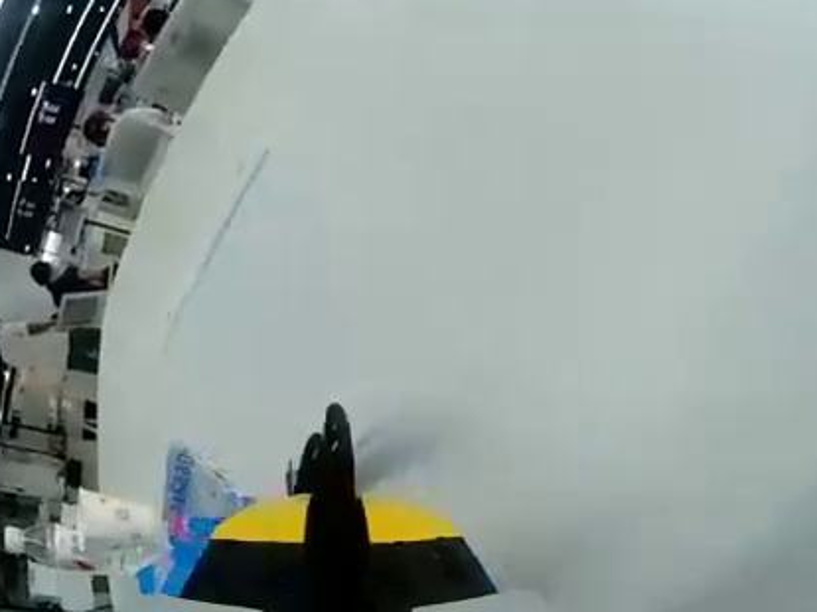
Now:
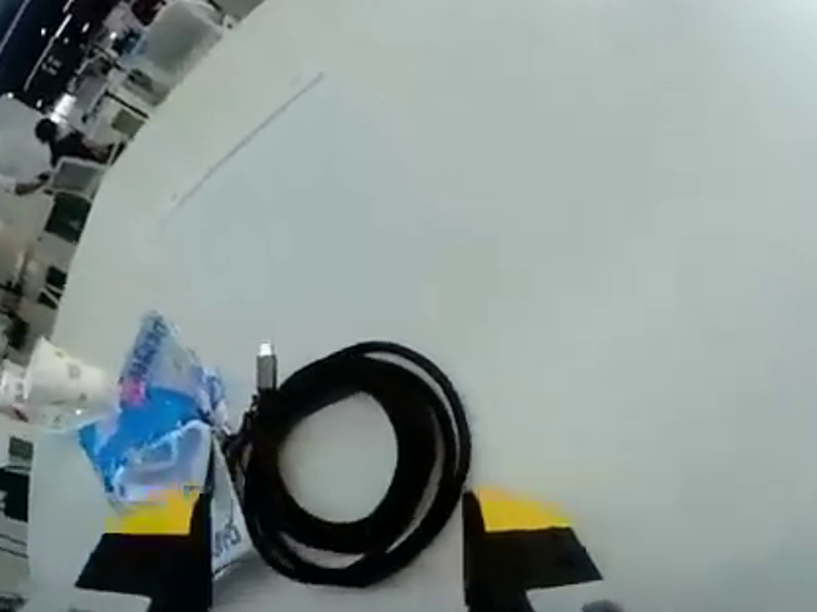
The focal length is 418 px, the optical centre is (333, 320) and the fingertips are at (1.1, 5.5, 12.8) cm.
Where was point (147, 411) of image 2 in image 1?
[194, 543]
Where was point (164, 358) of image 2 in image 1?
[198, 488]
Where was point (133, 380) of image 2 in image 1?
[175, 514]
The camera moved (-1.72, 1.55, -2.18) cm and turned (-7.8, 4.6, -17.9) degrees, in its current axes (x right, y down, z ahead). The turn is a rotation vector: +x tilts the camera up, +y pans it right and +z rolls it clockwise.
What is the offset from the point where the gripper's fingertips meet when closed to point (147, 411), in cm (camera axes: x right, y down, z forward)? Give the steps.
In image 1: (194, 543)
Lens distortion: too large to triangulate
Estimated depth ~ 25.8 cm
Right of the camera ~ -12.6 cm
Down from the camera ~ 6.2 cm
Offset = (right, down, depth) - fingertips = (-12.6, 6.2, 25.8) - (1.1, 5.5, 12.8) = (-13.7, 0.7, 13.0) cm
Between the fingers? no
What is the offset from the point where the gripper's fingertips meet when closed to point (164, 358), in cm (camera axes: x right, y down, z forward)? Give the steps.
In image 1: (198, 488)
Lens distortion: too large to triangulate
Estimated depth ~ 29.7 cm
Right of the camera ~ -12.8 cm
Down from the camera ~ 2.9 cm
Offset = (right, down, depth) - fingertips = (-12.8, 2.9, 29.7) - (1.1, 5.5, 12.8) = (-13.9, -2.6, 16.9) cm
Between the fingers? no
